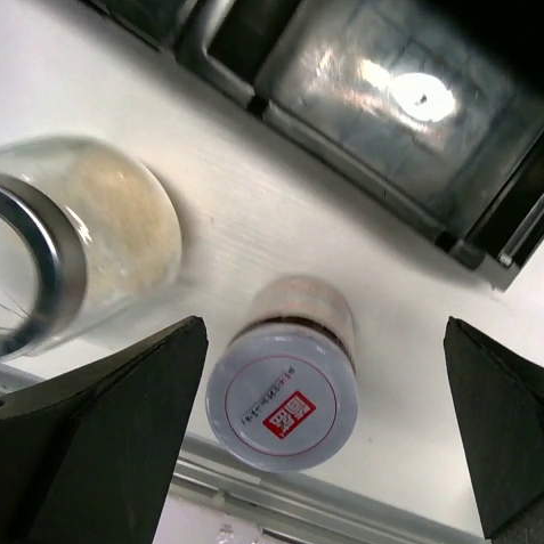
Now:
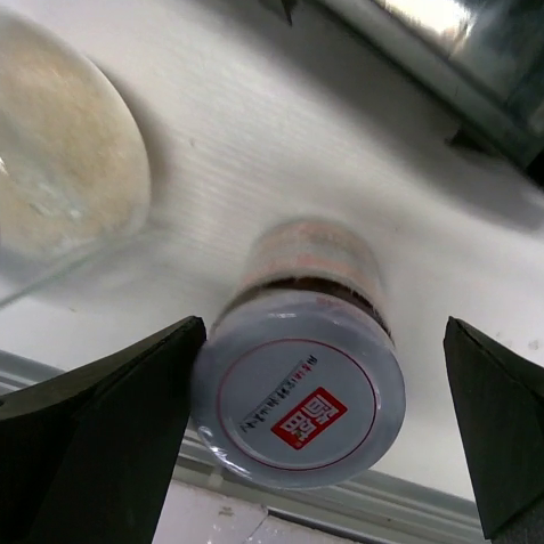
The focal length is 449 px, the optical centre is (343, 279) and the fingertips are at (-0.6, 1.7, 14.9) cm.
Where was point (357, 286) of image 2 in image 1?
[327, 323]
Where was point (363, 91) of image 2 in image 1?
[337, 183]
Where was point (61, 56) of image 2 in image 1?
[125, 165]
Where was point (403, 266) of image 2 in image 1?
[370, 313]
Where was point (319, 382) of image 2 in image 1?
[297, 387]
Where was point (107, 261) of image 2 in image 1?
[143, 310]
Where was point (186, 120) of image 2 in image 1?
[208, 204]
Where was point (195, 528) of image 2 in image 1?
[200, 542]
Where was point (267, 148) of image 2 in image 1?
[268, 225]
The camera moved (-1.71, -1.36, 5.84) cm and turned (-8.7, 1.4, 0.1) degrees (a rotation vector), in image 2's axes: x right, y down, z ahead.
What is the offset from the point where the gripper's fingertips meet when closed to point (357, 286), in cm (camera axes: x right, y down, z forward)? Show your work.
Match in image 1: (327, 323)
Lens distortion: small
Without the rotation = (327, 323) rotated by (8.7, -1.4, -0.1) degrees = (316, 255)
Parallax in x = 316 - 357 = -41 px
Pixels from centre = 316 - 343 = -27 px
Depth = (focal length · move right - pixels from centre · move ahead) / parallax = (449 · (-1.71) - (-27) · 5.84) / (-41) = (-767.79 - (-157.68)) / (-41) = -610.11 / (-41) = 14.9 cm
Right of the camera = (x - centre x) · depth / focal length = (357 - 343) · 14.9 / 449 = 0.5 cm
Down from the camera = (y - centre y) · depth / focal length = (286 - 279) · 14.9 / 449 = 0.2 cm
Offset = (right, down, depth) - fingertips = (0.5, 0.2, 14.9) - (-0.6, 1.7, 14.9) = (1.1, -1.5, 0.0) cm
Is that point where the fingertips would close? maybe
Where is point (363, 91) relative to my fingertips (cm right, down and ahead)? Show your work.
Match in image 1: (337, 183)
Lens distortion: small
Without the rotation = (337, 183) rotated by (8.7, -1.4, -0.1) degrees = (325, 109)
Parallax in x = 325 - 363 = -38 px
Pixels from centre = 325 - 343 = -18 px
Depth = (focal length · move right - pixels from centre · move ahead) / parallax = (449 · (-1.71) - (-18) · 5.84) / (-38) = (-767.79 - (-105.12)) / (-38) = -662.67 / (-38) = 17.4 cm
Right of the camera = (x - centre x) · depth / focal length = (363 - 343) · 17.4 / 449 = 0.8 cm
Down from the camera = (y - centre y) · depth / focal length = (91 - 279) · 17.4 / 449 = -7.3 cm
Offset = (right, down, depth) - fingertips = (0.8, -7.3, 17.4) - (-0.6, 1.7, 14.9) = (1.4, -9.0, 2.5) cm
Is that point where the fingertips would close? no
